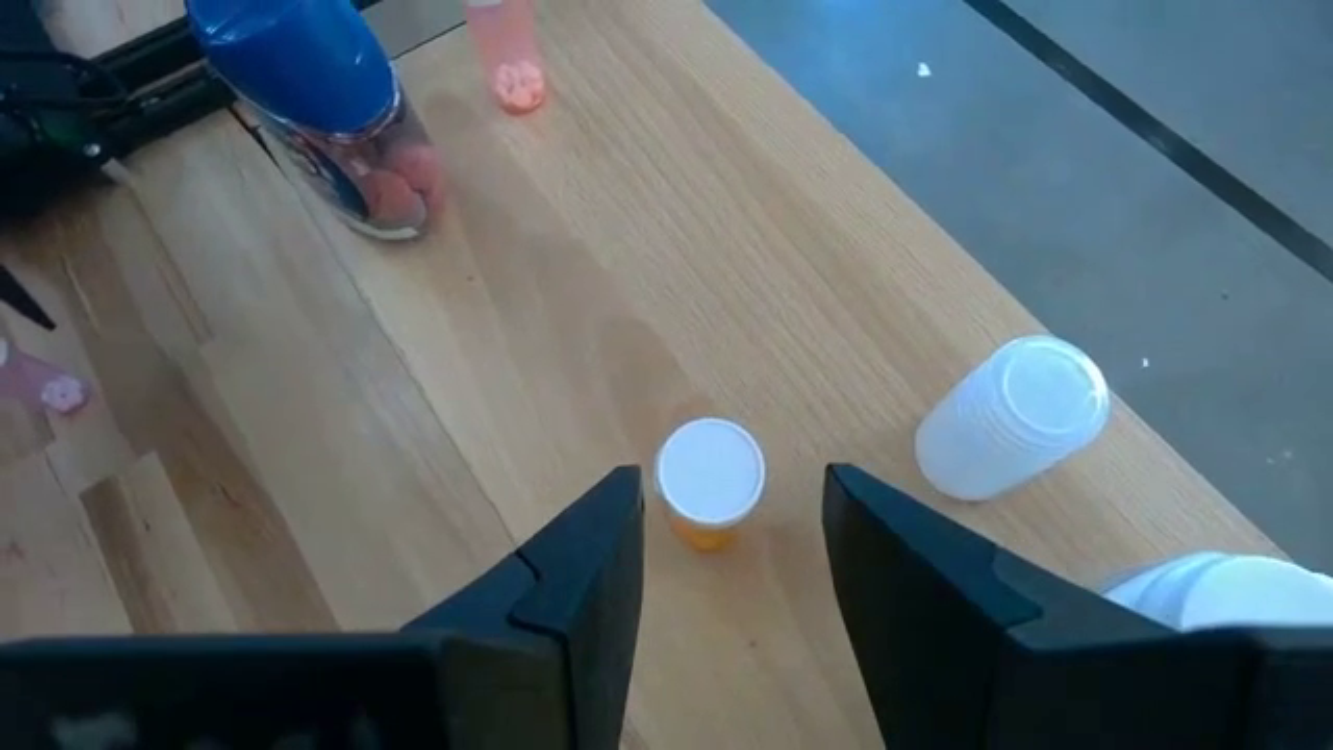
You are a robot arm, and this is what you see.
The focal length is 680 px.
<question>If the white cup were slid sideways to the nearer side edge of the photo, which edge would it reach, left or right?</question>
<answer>Right</answer>
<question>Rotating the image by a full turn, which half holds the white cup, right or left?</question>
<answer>Right</answer>
